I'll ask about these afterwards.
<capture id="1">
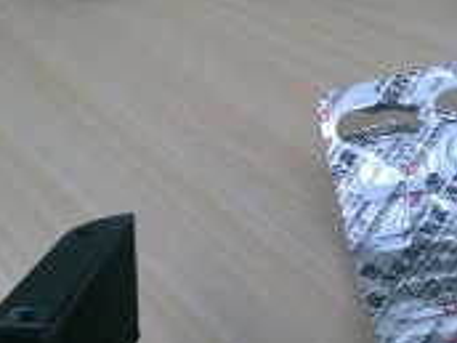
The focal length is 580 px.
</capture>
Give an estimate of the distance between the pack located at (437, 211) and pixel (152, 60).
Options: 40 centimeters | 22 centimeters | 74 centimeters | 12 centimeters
12 centimeters
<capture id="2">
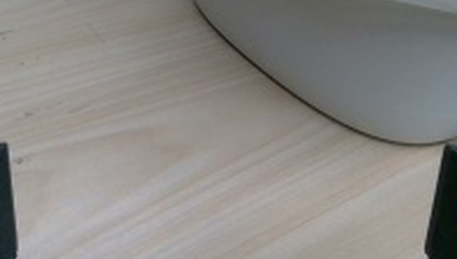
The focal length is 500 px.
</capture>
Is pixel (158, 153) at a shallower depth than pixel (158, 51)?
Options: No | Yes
Yes
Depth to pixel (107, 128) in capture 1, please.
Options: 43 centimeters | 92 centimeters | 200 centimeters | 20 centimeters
20 centimeters
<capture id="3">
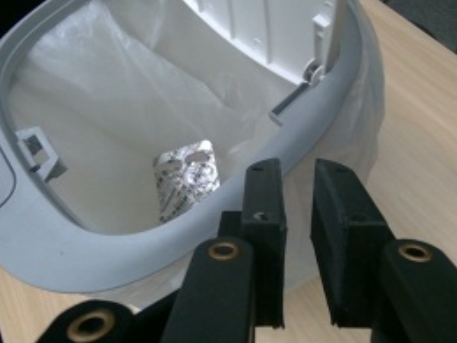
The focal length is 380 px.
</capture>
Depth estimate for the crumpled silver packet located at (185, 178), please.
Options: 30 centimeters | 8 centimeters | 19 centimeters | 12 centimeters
30 centimeters
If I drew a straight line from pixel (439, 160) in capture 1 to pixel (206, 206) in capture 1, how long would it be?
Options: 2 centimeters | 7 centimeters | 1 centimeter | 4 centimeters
7 centimeters
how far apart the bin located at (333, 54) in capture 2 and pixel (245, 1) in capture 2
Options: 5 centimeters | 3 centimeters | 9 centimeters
5 centimeters
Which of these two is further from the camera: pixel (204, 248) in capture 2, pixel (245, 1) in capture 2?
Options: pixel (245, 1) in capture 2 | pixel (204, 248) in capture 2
pixel (245, 1) in capture 2
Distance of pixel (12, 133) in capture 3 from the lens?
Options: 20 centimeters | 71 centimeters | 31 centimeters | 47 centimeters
20 centimeters
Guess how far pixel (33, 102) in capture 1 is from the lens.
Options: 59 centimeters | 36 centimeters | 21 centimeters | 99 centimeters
21 centimeters
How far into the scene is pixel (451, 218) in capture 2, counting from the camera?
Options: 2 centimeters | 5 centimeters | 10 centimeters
10 centimeters
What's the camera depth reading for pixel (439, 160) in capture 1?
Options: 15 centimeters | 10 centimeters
15 centimeters
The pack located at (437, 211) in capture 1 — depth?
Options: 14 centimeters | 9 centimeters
14 centimeters
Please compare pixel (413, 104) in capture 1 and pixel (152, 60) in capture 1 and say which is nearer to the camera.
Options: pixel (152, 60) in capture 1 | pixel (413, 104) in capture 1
pixel (413, 104) in capture 1
